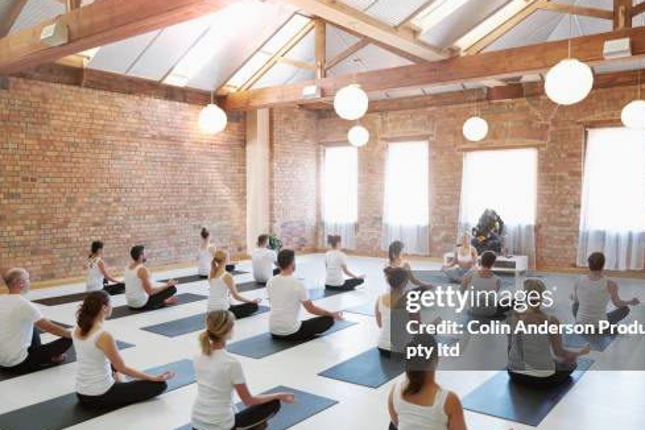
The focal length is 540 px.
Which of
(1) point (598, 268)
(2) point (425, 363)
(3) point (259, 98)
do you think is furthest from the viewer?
(3) point (259, 98)

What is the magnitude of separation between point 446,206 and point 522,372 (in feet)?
20.3

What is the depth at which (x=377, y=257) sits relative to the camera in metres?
10.4

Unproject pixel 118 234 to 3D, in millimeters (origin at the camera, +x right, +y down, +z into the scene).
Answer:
(-3034, 286, 7977)

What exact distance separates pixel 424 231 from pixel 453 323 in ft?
15.0

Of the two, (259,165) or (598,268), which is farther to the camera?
(259,165)

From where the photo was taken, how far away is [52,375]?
12.5ft

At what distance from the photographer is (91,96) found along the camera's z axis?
25.2 feet

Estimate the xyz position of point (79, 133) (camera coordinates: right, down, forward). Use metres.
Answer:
(-3.38, -1.13, 7.53)

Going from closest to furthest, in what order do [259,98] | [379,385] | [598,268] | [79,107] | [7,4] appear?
[379,385] < [598,268] < [7,4] < [79,107] < [259,98]

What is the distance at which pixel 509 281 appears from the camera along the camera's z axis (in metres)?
7.87

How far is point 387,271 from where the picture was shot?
4626mm

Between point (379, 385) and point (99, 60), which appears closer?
point (379, 385)

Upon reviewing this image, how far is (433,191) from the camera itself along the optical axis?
9729 mm

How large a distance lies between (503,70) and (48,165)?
5.89m

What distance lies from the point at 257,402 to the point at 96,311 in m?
1.05

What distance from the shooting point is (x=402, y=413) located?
86.6 inches

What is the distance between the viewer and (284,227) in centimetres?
1043

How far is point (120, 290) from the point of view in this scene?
6.76 meters

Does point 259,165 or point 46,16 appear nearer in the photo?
point 46,16

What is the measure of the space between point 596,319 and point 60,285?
254 inches

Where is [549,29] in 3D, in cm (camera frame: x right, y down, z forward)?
(317, -258, 764)

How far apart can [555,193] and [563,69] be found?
16.1ft
